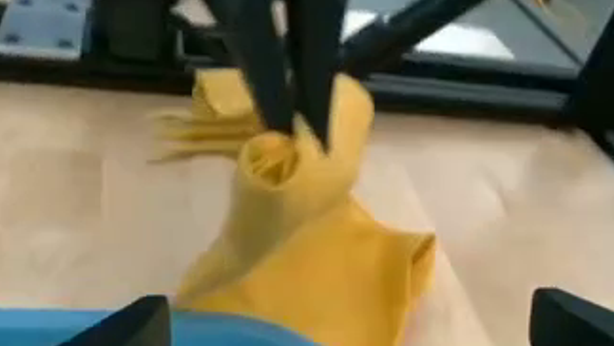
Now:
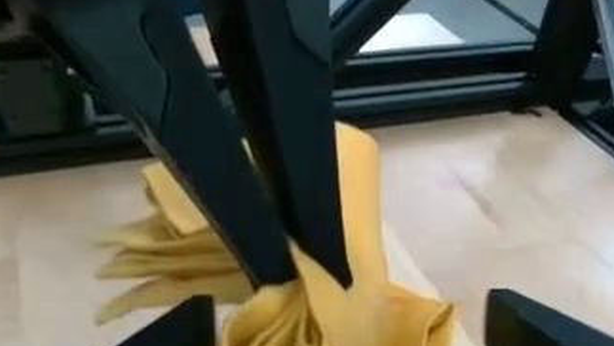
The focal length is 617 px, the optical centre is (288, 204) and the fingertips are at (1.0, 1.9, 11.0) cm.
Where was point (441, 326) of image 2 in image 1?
[424, 254]
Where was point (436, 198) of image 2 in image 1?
[462, 182]
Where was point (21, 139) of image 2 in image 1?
[121, 60]
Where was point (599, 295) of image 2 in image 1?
[595, 287]
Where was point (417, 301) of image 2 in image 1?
[406, 235]
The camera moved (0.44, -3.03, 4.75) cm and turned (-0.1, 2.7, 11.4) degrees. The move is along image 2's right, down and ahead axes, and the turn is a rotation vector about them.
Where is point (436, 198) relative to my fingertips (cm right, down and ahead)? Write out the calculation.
In image 1: (462, 182)
Lens distortion: small
With the camera's turn undone = (462, 182) rotated by (0.1, -2.7, -11.4) degrees = (423, 150)
Parallax in y = 150 − 198 = -48 px
Pixels from centre = 150 − 204 = -54 px
Depth = (focal length × move down − pixels from centre × move ahead) / parallax = (617 × (-3.03) − (-54) × 4.75) / (-48) = (-1869.51 − (-256.5)) / (-48) = -1613.01 / (-48) = 33.6 cm
Right of the camera = (x − centre x) × depth / focal length = (436 − 288) × 33.6 / 617 = 8.1 cm
Down from the camera = (y − centre y) × depth / focal length = (198 − 204) × 33.6 / 617 = -0.3 cm
Offset = (right, down, depth) − fingertips = (8.1, -0.3, 33.6) − (1.0, 1.9, 11.0) = (7.1, -2.2, 22.6) cm
Between the fingers? no
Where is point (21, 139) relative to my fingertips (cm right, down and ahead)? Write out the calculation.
In image 1: (121, 60)
Lens distortion: small
With the camera's turn undone = (121, 60) rotated by (0.1, -2.7, -11.4) degrees = (64, 96)
Parallax in x = 64 − 21 = 43 px
Pixels from centre = 64 − 288 = -224 px
Depth = (focal length × move right − pixels from centre × move ahead) / parallax = (617 × 0.44 − (-224) × 4.75) / 43 = (271.48 − (-1064)) / 43 = 1335.48 / 43 = 31.1 cm
Right of the camera = (x − centre x) × depth / focal length = (21 − 288) × 31.1 / 617 = -13.5 cm
Down from the camera = (y − centre y) × depth / focal length = (139 − 204) × 31.1 / 617 = -3.3 cm
Offset = (right, down, depth) − fingertips = (-13.5, -3.3, 31.1) − (1.0, 1.9, 11.0) = (-14.5, -5.2, 20.1) cm
Between the fingers? no
